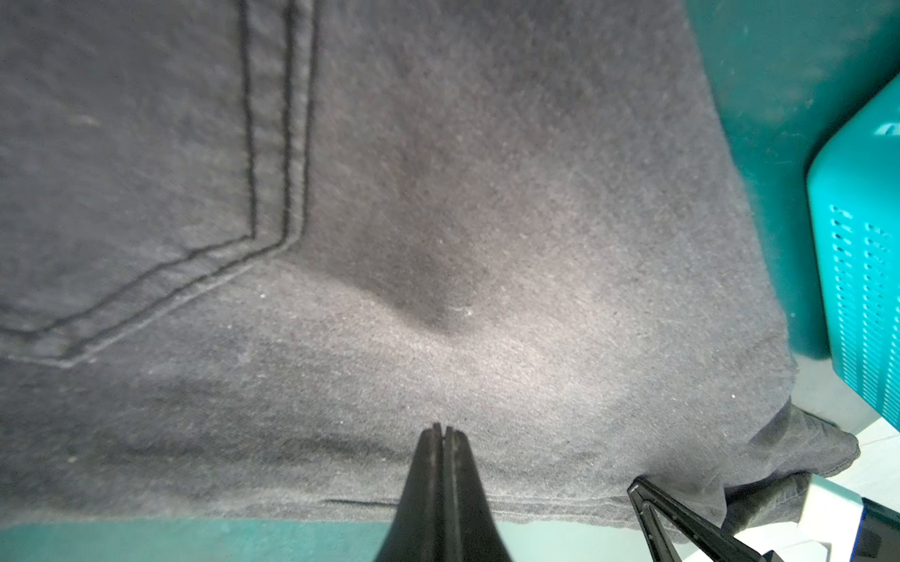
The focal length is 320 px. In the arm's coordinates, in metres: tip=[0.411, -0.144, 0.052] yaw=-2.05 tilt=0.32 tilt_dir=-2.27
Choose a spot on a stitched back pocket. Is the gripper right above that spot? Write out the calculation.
Stitched back pocket: at (146, 194)
Going straight down, the gripper lands at: (419, 361)
Error right in the picture ≈ -0.060 m
Error up in the picture ≈ 0.072 m
Picture right, in the arm's axes = (cos(yaw), sin(yaw)) = (cos(-2.05), sin(-2.05)) = (-0.461, -0.887)
Picture up, in the arm's axes = (-sin(yaw), cos(yaw)) = (0.887, -0.461)
Move = error right × picture right + error up × picture up = -0.060 × (-0.461, -0.887) + 0.072 × (0.887, -0.461) = (0.092, 0.020) m
Target = tip + move = (0.411, -0.144) + (0.092, 0.020) = (0.503, -0.124) m
Length of the move = √(0.092² + 0.020²) = 0.094 m
Lined up (within 0.02 m)? 0.094 ≥ 0.02, so no
